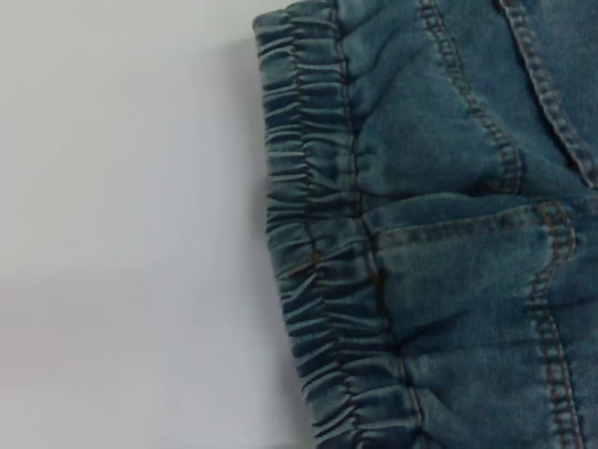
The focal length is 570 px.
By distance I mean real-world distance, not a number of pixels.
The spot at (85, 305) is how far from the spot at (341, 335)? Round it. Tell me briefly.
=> Straight line: 5 inches.
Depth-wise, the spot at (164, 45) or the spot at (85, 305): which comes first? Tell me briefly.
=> That's the spot at (85, 305).
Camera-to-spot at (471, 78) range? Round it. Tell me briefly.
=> The spot at (471, 78) sits about 11 inches away.
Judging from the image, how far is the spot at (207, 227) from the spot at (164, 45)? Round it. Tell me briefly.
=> They're about 4 inches apart.
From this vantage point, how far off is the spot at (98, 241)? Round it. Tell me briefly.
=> Estimated at 10 inches.
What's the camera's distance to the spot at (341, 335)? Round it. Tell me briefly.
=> It's 9 inches away.
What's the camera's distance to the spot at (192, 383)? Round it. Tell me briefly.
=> Roughly 10 inches from the viewpoint.
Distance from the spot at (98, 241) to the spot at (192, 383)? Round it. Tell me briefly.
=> ~3 inches
